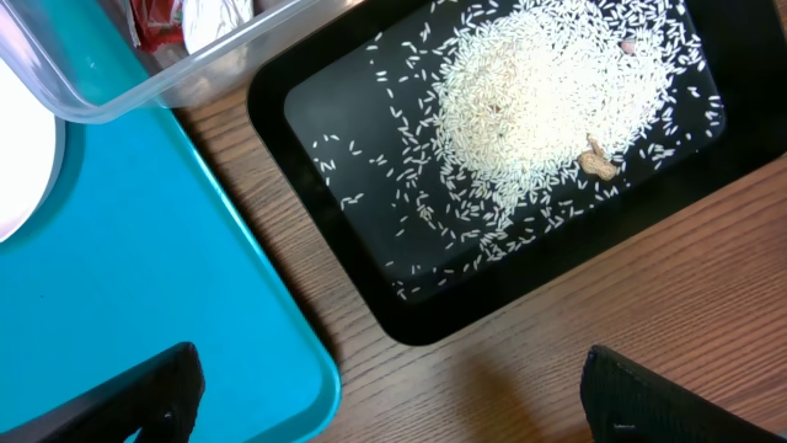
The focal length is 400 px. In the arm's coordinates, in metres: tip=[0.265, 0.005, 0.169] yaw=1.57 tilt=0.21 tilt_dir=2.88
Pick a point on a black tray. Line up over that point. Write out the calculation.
Black tray: at (739, 28)
Where the gripper would land: (377, 213)
Error right in the picture ~ 0.208 m
Error up in the picture ~ 0.113 m
Picture right, in the arm's axes = (cos(yaw), sin(yaw)) = (cos(1.57), sin(1.57)) = (0.001, 1.000)
Picture up, in the arm's axes = (-sin(yaw), cos(yaw)) = (-1.000, 0.001)
Move = error right * picture right + error up * picture up = 0.208 * (0.001, 1.000) + 0.113 * (-1.000, 0.001) = (-0.113, 0.208) m
Goal = tip + move = (0.265, 0.005) + (-0.113, 0.208) = (0.152, 0.213) m
Distance to move = sqrt((-0.113)**2 + 0.208**2) = 0.237 m
Lined up before the move (within 0.02 m)? 0.237 >= 0.02, so no
